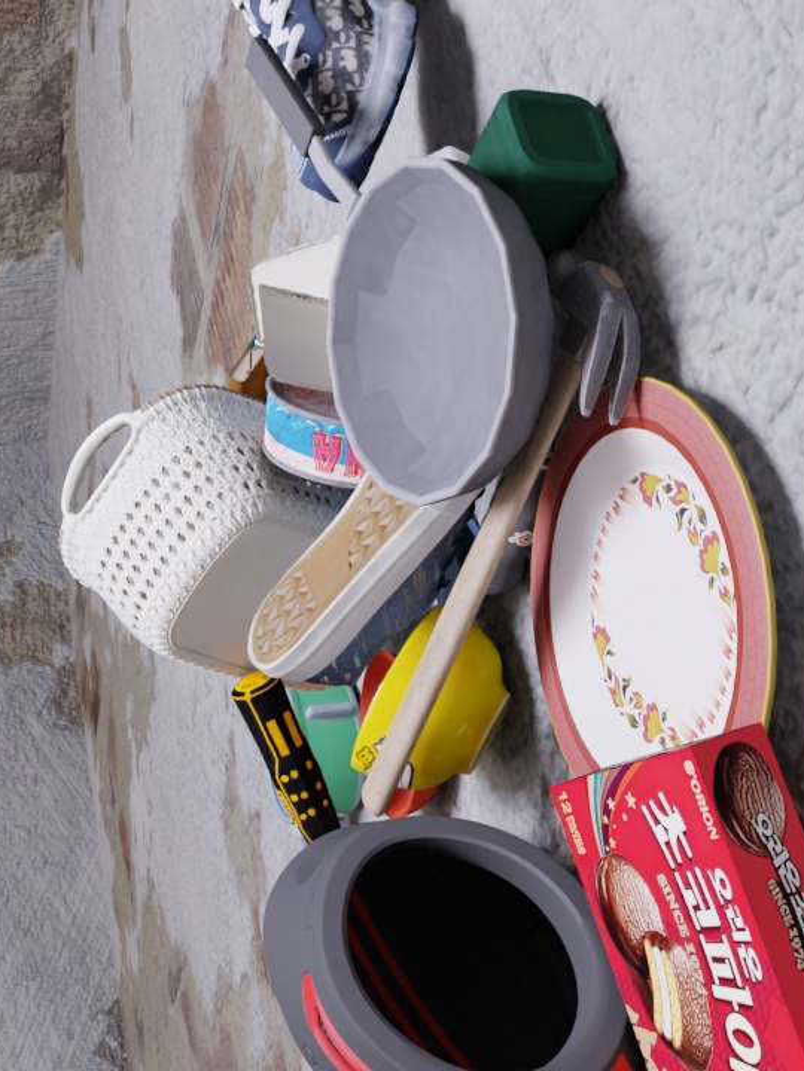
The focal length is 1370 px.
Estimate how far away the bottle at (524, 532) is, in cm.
79.4
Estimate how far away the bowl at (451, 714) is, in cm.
84.9
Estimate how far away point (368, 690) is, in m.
0.968
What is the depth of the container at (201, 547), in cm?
98.2
